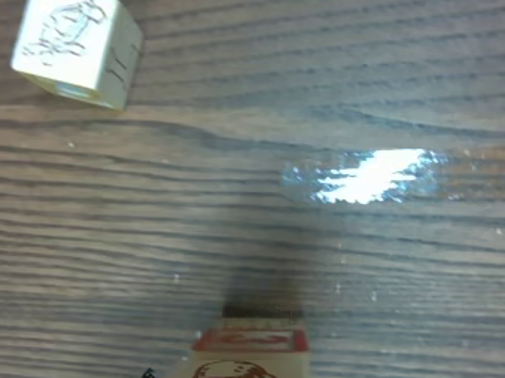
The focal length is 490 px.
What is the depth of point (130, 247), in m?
0.183
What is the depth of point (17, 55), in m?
0.157
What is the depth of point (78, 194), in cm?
18.5
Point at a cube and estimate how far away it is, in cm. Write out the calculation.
Position in the image: (78, 43)
Edges: (19, 28), (137, 60)
Span in pixels = sqrt((137 - 19)**2 + (60 - 28)**2) = 122 px
Actual span ~ 4.0 cm
Distance = focal length * actual span / span in pixels = 490 * 4.0 / 122 = 16.1 cm
